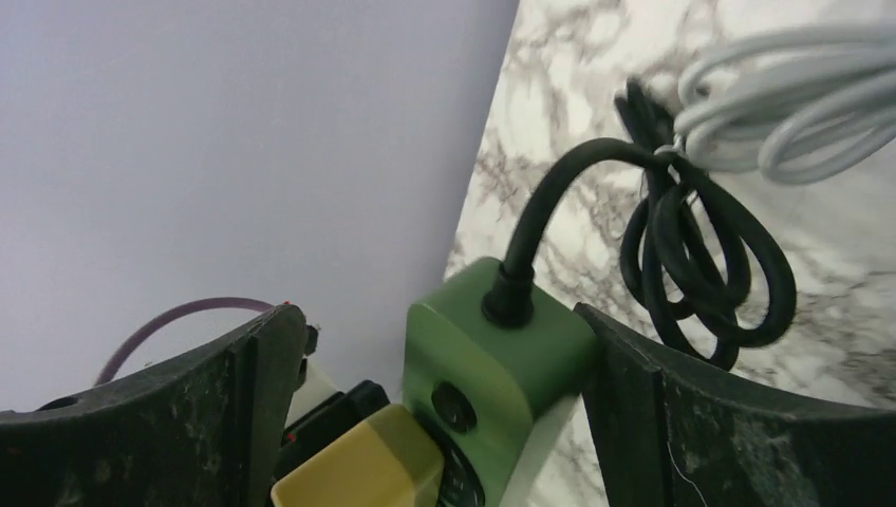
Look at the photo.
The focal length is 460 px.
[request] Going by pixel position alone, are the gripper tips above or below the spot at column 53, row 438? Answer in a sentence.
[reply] In the image, the gripper tips are above the spot at column 53, row 438.
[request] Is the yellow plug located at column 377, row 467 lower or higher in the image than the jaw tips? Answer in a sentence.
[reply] The yellow plug located at column 377, row 467 is lower in the image.
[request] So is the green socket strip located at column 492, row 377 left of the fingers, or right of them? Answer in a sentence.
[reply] The green socket strip located at column 492, row 377 lies to the gripper's right.
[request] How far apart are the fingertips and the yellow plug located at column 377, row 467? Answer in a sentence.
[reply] The gap between the jaw tips and the yellow plug located at column 377, row 467 is about 5.2 cm.
